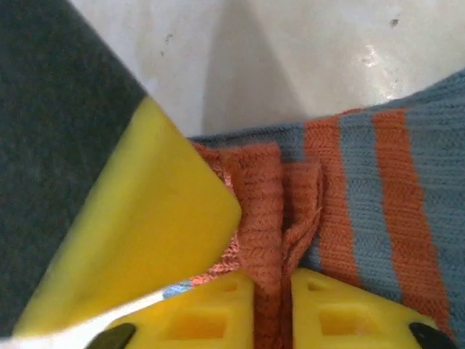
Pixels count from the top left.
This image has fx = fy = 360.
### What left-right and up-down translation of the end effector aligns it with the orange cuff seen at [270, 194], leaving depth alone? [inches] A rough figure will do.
Left 0 inches, up 1 inch.

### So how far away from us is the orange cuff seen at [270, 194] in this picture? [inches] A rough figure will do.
Roughly 3 inches.

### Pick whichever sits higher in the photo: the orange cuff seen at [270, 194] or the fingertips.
The orange cuff seen at [270, 194] is higher in the photo.

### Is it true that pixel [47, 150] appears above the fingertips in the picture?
Yes.

